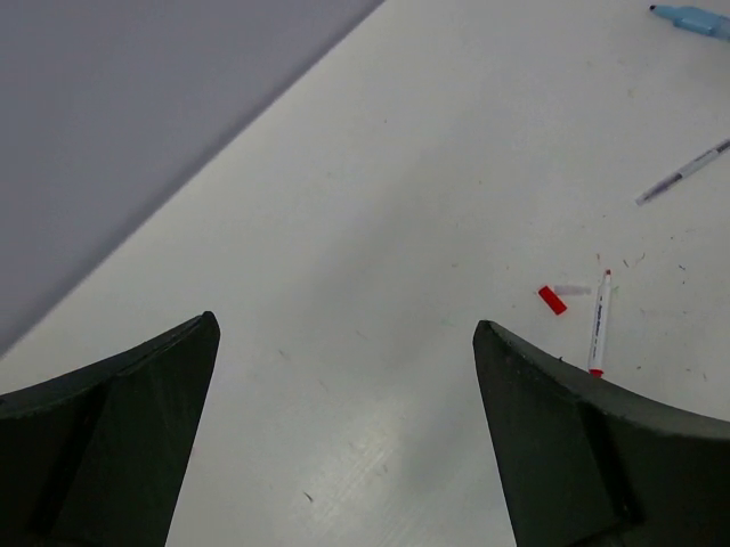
Along the gripper's forward direction, how far do the fingertips have left to the white pen located at x=605, y=291, in centimeters? Return JSON.
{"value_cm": 19.3}
left or right for the white pen located at x=605, y=291
Return JSON.
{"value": "right"}
